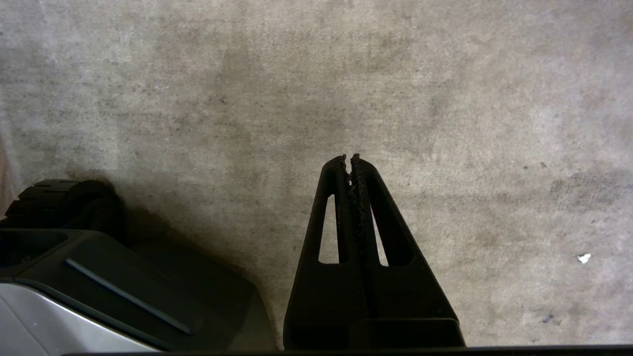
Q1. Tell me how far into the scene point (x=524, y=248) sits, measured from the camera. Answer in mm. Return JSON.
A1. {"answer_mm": 503}

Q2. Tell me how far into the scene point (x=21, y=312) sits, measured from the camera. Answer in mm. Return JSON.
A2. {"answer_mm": 237}

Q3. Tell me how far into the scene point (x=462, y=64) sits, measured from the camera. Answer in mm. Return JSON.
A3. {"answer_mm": 416}

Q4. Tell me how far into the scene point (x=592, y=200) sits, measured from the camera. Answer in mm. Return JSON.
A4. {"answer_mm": 480}

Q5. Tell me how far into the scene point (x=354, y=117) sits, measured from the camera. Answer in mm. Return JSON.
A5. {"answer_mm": 437}

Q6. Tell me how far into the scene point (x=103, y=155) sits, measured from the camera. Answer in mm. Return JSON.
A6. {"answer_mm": 451}

